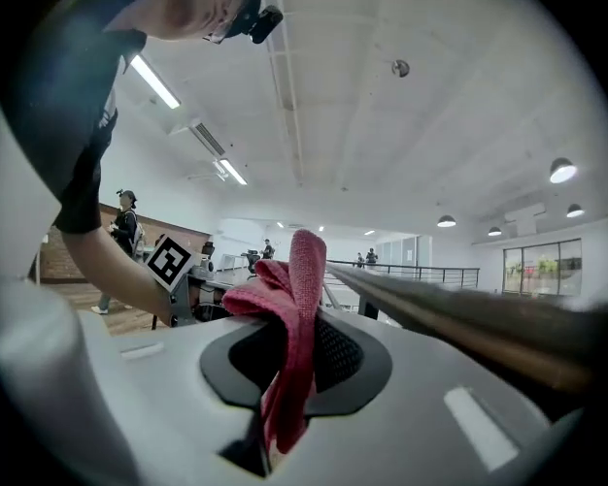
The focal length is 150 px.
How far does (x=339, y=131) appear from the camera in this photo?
7.919 ft

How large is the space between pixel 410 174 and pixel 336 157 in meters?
1.969

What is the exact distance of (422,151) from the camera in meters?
2.237

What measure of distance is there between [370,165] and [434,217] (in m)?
3.034

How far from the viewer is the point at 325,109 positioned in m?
1.976

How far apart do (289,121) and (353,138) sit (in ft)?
4.328

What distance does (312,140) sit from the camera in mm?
2748

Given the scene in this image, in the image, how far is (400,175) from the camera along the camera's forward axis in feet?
10.382

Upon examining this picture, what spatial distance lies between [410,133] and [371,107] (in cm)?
94.3

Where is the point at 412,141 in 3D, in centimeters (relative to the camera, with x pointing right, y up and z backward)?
(216.7, 200.7, -211.3)

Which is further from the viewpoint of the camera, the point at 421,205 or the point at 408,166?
the point at 421,205

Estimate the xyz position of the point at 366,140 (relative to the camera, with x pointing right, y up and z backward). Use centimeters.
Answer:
(129.4, 210.5, -246.1)

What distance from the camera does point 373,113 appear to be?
1851 millimetres

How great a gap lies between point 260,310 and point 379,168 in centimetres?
409.7

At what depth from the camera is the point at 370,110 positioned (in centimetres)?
179.2

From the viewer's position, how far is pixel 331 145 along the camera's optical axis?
2795 mm

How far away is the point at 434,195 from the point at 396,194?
1.159 metres

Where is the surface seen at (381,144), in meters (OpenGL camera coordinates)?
(1.618, 2.052, -2.454)

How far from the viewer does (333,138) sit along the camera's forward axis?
2609mm
